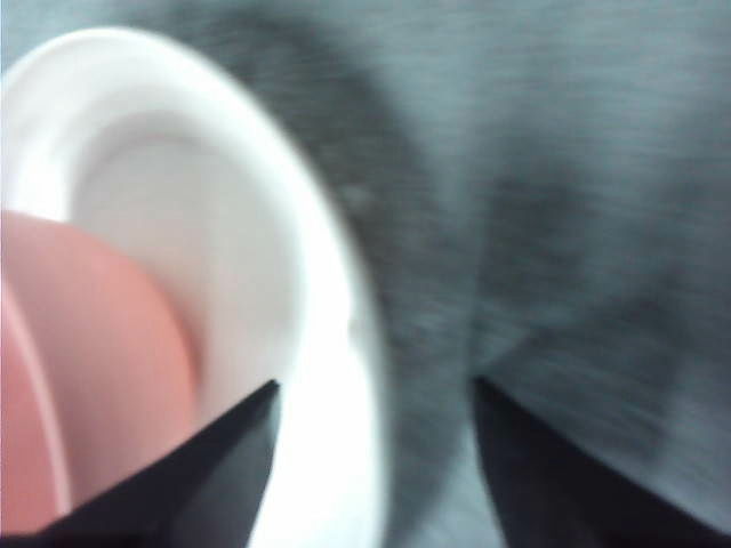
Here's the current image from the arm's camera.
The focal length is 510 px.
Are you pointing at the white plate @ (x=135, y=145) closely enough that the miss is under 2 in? nope
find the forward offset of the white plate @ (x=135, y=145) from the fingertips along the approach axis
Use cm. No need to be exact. 6
